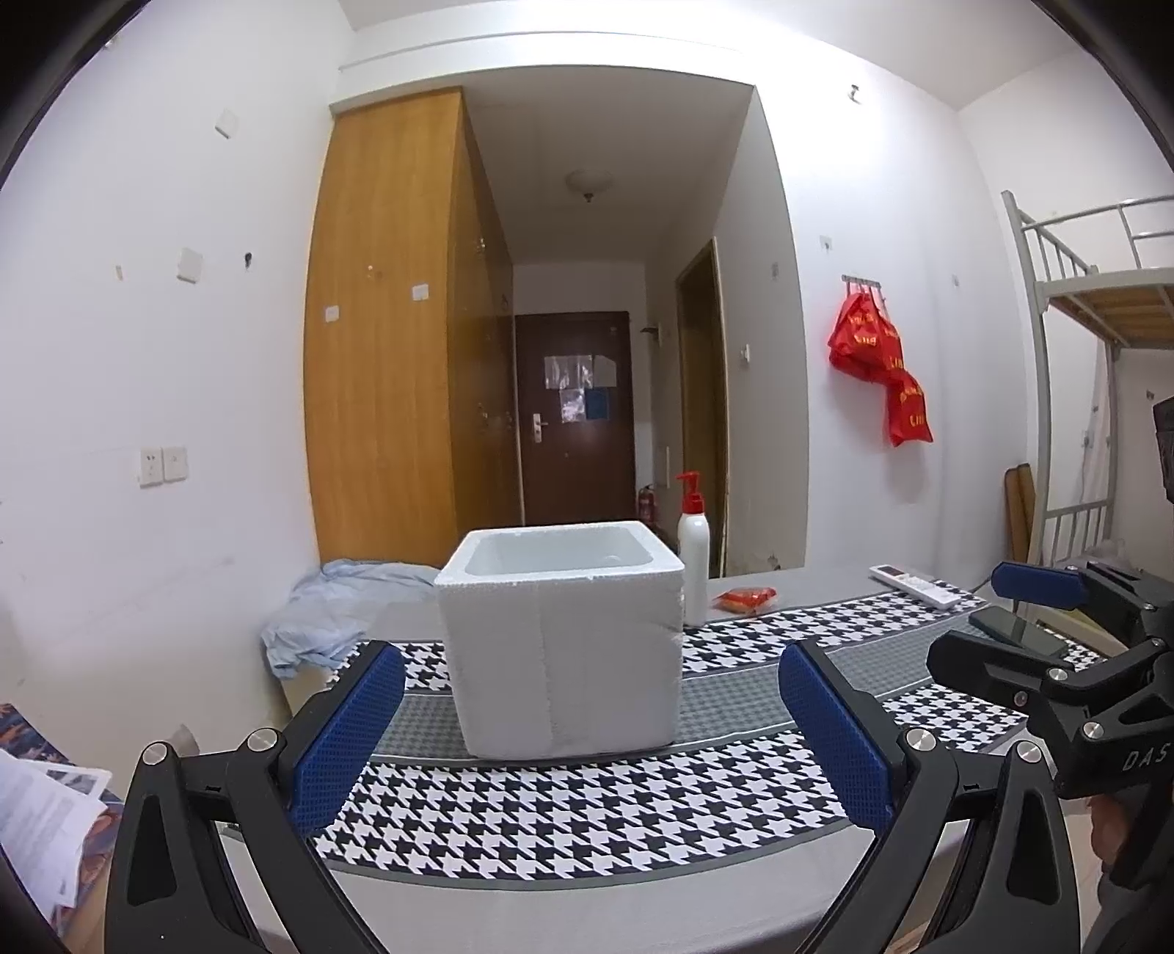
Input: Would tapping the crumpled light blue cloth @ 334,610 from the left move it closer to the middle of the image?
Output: yes
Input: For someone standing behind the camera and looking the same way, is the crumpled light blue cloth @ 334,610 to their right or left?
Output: left
